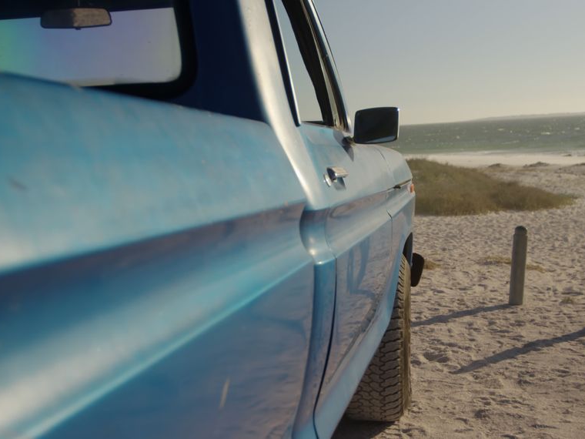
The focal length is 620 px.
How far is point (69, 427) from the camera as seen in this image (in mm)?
635

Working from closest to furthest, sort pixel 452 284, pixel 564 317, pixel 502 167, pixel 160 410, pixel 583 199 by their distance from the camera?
pixel 160 410 < pixel 564 317 < pixel 452 284 < pixel 583 199 < pixel 502 167

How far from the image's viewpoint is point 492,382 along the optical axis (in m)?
4.56

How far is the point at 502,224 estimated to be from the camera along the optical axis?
1466cm

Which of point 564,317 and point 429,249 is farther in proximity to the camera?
point 429,249

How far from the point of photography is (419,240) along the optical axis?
12.5m

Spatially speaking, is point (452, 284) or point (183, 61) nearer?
point (183, 61)

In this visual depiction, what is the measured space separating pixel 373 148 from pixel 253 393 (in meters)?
1.95

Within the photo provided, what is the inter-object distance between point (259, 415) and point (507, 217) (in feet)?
51.8

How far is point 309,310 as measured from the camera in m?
1.36

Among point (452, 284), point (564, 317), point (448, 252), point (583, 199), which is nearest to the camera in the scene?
point (564, 317)

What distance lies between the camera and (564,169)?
32929mm

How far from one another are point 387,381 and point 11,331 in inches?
119

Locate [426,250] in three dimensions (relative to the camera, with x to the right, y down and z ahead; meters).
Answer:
(2.44, 0.57, 11.24)

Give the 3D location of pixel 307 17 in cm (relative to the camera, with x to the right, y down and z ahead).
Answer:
(6, -80, 248)

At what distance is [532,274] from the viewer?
9.01 m

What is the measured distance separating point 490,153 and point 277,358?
2357 inches

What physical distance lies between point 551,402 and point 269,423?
349 cm

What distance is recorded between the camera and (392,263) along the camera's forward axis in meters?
2.89

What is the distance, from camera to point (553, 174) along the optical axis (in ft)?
98.9

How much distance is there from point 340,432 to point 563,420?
4.58 feet

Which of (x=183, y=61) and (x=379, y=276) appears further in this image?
(x=379, y=276)

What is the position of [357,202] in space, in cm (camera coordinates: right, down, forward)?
(21, -6, 205)
